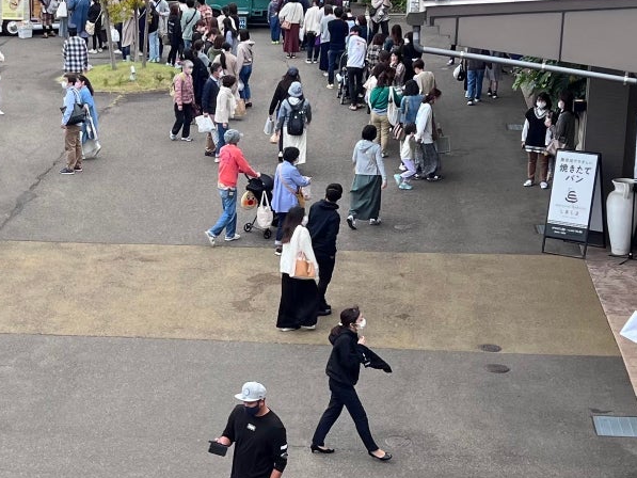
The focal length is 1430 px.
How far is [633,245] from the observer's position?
18229 mm

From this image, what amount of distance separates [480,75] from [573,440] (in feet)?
52.6

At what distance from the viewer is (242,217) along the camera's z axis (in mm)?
19317

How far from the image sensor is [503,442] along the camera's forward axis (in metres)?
12.7

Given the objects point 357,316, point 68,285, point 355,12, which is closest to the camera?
point 357,316

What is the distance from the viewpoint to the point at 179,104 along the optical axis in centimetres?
2394

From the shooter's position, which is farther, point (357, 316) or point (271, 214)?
point (271, 214)

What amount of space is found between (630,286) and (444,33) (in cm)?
649

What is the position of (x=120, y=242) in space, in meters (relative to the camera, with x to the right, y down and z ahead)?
(-2.58, 0.05, 18.39)

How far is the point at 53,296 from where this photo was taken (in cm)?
1622

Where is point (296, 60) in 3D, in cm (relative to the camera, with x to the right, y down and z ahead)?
(-53, -399, 3214)

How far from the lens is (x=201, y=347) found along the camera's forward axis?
14.8 meters

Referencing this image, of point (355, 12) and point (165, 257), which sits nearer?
point (165, 257)

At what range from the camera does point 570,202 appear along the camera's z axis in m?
17.9

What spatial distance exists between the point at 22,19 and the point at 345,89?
1113 centimetres

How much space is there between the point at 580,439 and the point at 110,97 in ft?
54.8

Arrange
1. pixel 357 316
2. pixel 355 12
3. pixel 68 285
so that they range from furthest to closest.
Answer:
1. pixel 355 12
2. pixel 68 285
3. pixel 357 316

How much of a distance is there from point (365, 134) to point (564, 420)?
6.16 metres

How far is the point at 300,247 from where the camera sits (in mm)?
14718

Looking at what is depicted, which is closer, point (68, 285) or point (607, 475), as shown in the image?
point (607, 475)

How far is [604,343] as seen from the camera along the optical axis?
15149 mm

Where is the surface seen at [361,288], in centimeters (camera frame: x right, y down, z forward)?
(47, 57, 1671)

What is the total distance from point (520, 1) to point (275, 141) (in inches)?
475
